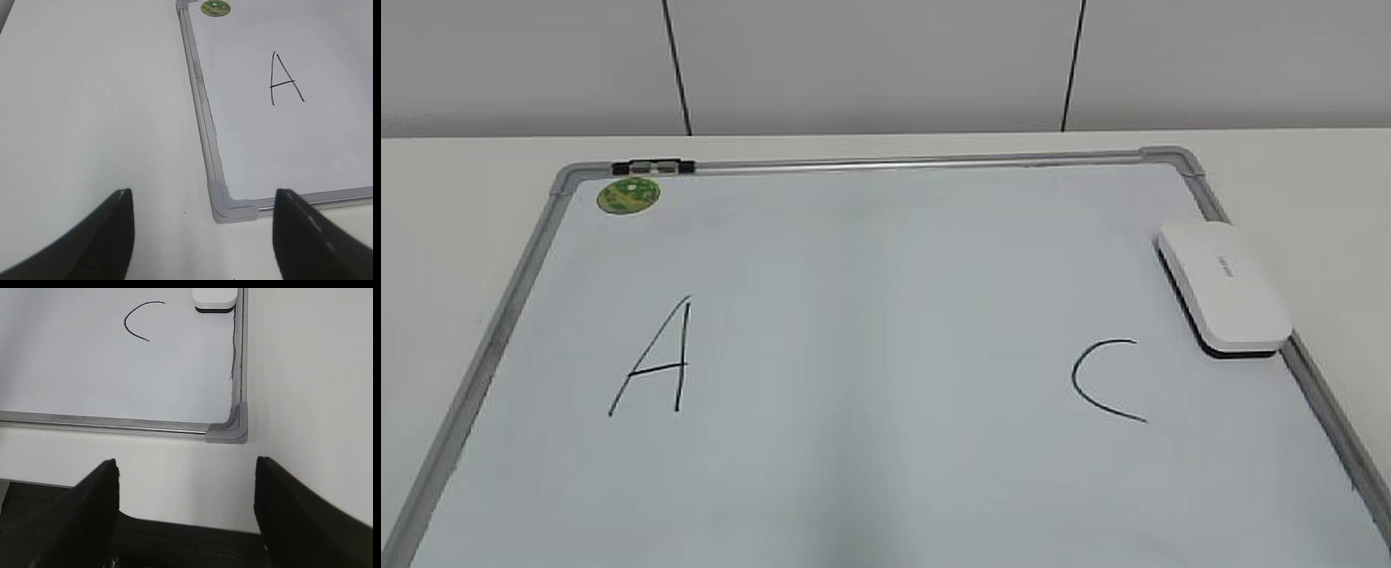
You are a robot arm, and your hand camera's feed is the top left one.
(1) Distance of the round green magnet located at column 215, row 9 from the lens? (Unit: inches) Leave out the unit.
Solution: 19.9
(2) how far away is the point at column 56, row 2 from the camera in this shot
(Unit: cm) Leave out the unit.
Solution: 51.9
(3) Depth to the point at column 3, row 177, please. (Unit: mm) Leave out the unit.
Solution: 342
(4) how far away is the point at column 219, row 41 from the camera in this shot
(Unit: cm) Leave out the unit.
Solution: 46.4
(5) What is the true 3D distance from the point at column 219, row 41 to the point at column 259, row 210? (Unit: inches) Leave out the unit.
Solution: 10.4
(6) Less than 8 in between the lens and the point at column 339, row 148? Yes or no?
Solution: No.
